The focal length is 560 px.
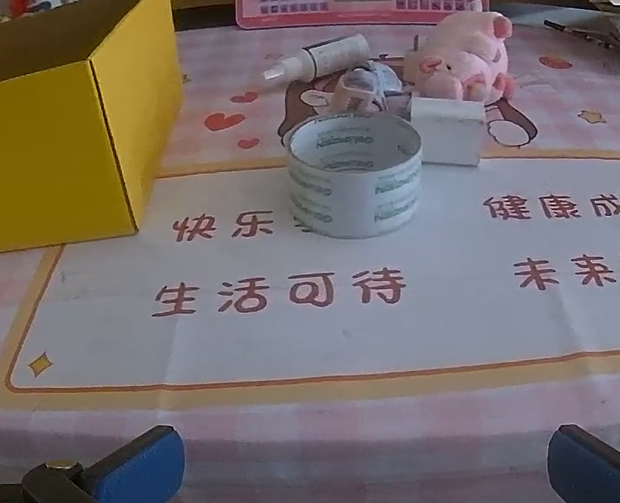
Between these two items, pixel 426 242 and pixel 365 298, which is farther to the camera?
pixel 426 242

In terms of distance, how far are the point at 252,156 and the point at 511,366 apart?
252mm

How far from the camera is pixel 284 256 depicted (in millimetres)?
328

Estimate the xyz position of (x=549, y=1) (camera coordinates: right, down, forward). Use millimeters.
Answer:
(317, -349, 670)

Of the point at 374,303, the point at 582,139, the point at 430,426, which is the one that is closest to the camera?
the point at 430,426

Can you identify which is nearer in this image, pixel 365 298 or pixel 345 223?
pixel 365 298

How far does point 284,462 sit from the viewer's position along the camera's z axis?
0.24m

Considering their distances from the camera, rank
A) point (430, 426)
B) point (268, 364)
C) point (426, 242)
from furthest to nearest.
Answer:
point (426, 242), point (268, 364), point (430, 426)

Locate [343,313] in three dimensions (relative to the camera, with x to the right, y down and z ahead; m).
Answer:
(0.017, 0.032, 0.290)

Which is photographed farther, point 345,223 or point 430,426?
point 345,223

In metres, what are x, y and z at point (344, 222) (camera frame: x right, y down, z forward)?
(0.020, -0.017, 0.330)

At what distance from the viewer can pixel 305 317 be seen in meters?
0.29

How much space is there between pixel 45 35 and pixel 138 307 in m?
0.32

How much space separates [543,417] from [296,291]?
14.4 cm

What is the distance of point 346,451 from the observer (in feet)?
0.77

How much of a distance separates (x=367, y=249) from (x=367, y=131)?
94 millimetres

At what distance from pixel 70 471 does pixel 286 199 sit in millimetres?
290

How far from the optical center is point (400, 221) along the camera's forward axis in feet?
1.11

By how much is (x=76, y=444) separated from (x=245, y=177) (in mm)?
220

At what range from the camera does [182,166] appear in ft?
1.38

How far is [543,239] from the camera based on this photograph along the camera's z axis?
0.33 m

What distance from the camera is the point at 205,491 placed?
9.74 inches

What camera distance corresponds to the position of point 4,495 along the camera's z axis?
0.08m
